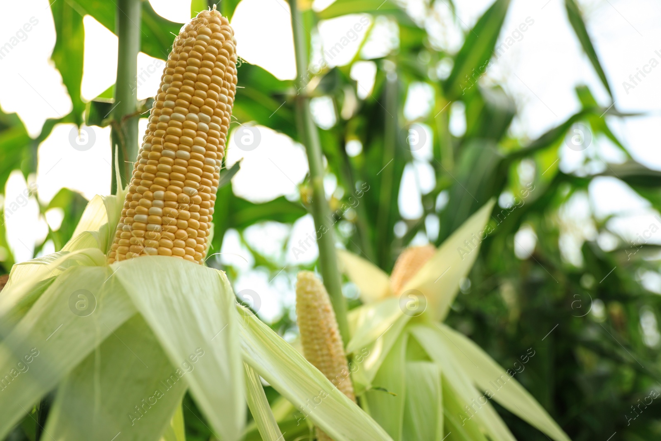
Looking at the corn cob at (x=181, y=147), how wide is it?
4.8 cm

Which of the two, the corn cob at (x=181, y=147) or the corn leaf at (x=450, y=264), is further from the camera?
the corn leaf

